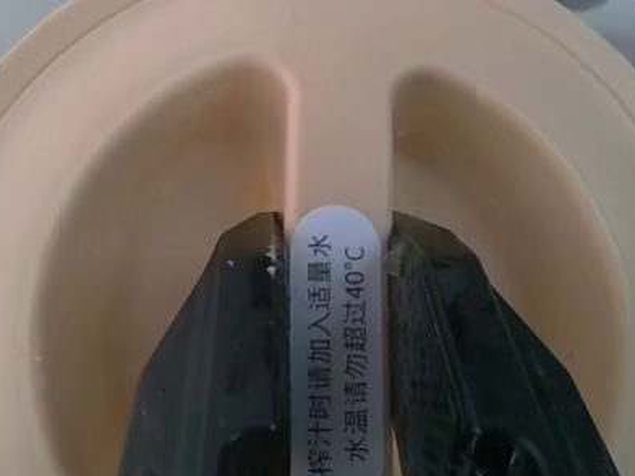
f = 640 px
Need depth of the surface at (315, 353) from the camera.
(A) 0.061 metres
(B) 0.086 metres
(B) 0.086 metres
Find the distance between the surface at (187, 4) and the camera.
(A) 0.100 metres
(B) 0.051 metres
(A) 0.100 metres
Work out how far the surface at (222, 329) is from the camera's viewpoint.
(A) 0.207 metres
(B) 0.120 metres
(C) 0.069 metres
(C) 0.069 metres
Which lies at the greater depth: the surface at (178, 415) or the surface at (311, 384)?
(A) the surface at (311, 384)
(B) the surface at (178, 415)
(A) the surface at (311, 384)
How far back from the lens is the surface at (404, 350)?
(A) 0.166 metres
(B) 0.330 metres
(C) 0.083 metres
(C) 0.083 metres
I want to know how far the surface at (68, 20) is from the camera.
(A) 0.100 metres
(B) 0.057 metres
(A) 0.100 metres
